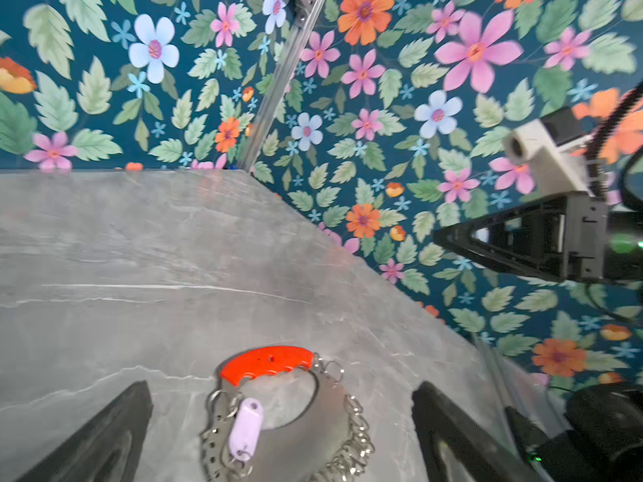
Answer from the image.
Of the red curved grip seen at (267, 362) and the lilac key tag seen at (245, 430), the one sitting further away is the red curved grip.
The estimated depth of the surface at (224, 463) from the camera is 193 millimetres.
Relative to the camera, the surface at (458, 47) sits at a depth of 600 millimetres.
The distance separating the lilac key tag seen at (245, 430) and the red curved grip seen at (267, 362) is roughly 67 millimetres.
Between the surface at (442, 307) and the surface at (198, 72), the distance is 737 millimetres.
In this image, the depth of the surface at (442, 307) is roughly 724 millimetres.
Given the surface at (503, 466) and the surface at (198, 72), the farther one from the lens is the surface at (198, 72).
